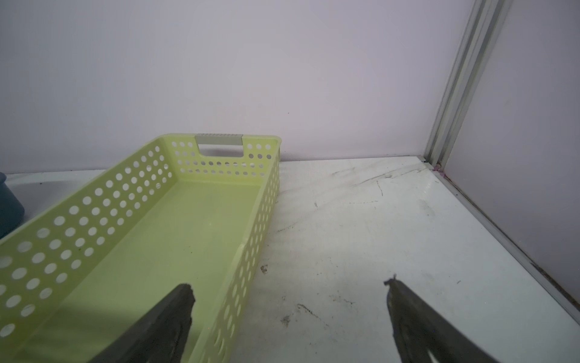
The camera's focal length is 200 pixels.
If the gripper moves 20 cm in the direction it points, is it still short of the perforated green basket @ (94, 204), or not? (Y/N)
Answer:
N.
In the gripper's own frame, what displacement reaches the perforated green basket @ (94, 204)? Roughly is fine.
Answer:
9 in left, 2 in down, 6 in forward.
